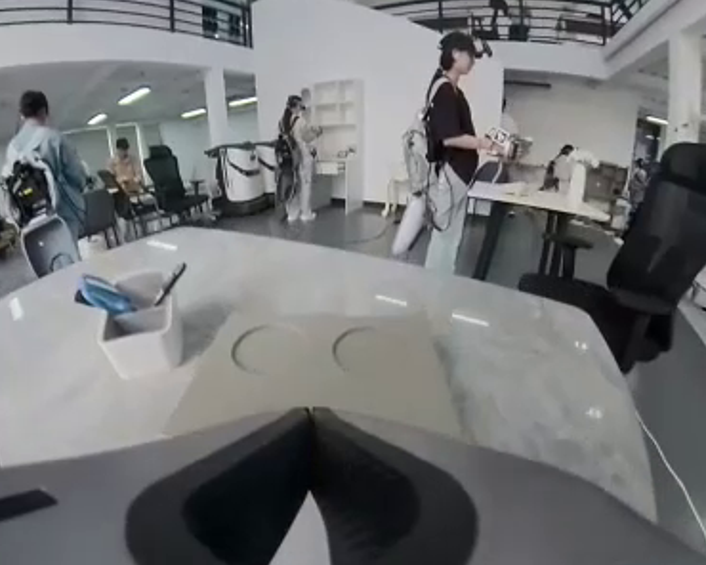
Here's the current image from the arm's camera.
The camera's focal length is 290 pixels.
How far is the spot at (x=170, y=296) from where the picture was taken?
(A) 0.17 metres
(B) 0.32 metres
B
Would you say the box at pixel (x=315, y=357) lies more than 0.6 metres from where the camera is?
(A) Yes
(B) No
B
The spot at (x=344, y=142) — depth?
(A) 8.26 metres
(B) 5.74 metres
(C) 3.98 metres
C
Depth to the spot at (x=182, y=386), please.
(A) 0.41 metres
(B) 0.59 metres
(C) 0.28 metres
C
